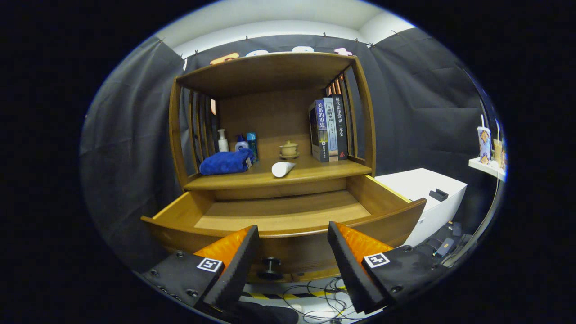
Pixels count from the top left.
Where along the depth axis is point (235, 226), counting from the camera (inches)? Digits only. 13.7
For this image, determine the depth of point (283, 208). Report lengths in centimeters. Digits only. 43.4
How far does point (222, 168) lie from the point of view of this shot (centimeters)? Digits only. 43.6
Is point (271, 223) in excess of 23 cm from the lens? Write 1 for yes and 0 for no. 1
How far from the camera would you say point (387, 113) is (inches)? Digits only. 32.1
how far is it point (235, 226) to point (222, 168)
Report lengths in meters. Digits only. 0.211
